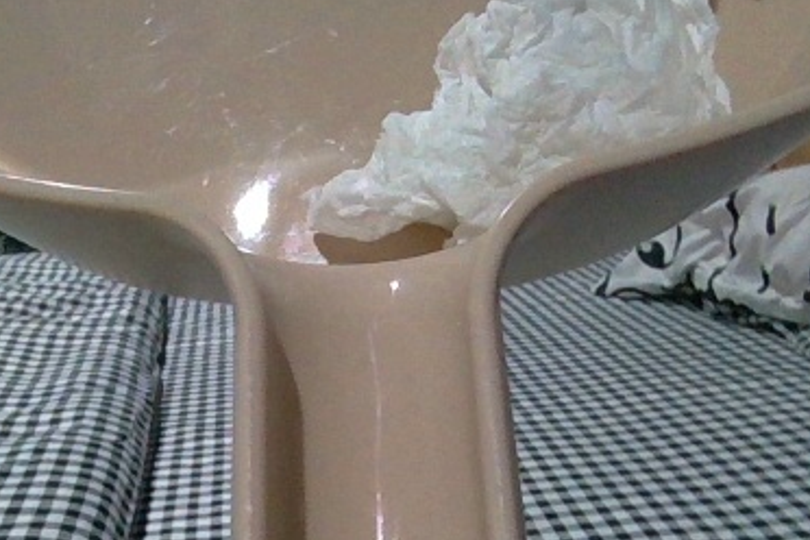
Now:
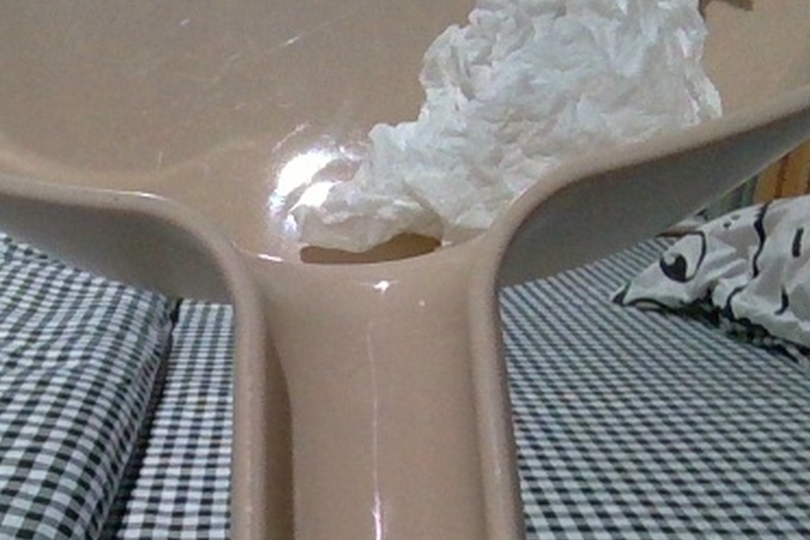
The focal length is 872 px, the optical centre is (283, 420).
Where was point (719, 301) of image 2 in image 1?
[700, 284]
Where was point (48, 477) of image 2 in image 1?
out of view
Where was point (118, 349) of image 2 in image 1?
[110, 404]
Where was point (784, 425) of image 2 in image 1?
[781, 406]
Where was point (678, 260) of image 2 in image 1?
[655, 246]
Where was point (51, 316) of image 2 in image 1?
[39, 377]
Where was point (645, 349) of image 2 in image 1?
[633, 340]
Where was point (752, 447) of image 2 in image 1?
[751, 433]
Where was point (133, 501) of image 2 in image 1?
out of view
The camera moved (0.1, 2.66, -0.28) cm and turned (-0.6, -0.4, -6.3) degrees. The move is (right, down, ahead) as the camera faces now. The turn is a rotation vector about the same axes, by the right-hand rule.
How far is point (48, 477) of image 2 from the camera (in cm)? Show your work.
Match in image 1: out of view, so can't triangulate
Estimated depth ≈ 57.8 cm
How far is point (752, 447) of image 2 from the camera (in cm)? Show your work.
Match in image 1: (751, 433)
Lens distortion: small
Corrected for the turn = (751, 433) rotated by (0.6, 0.4, 6.3) degrees = (755, 476)
Disparity in y = 476 − 447 = 29 px
Pixels from centre = 476 − 420 = 56 px
Depth = (focal length × move down − pixels from centre × move ahead) / disparity = (872 × 2.66 − 56 × (-0.28)) / 29 = (2319.52 − (-15.68)) / 29 = 2335.2 / 29 = 80.5 cm
